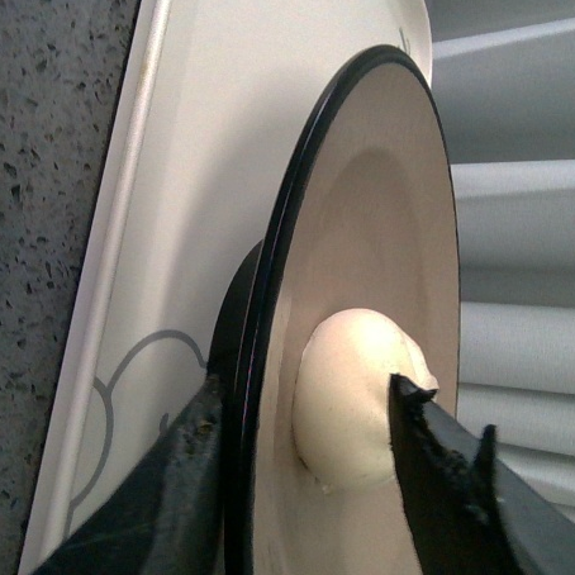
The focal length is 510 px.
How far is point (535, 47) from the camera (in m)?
0.383
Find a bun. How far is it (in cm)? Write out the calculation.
Position in the image: (341, 412)
Edges: (315, 478), (393, 323)
Size in pixels = √((393 − 315)² + (478 − 323)²) = 174 px
Real size ≈ 5.4 cm
Depth = focal length × real size / size in pixels = 510 × 5.4 / 174 = 15.8 cm
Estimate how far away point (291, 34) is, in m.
0.206
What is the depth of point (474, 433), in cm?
35.2
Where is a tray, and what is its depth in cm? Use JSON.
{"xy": [233, 119], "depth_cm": 16.7}
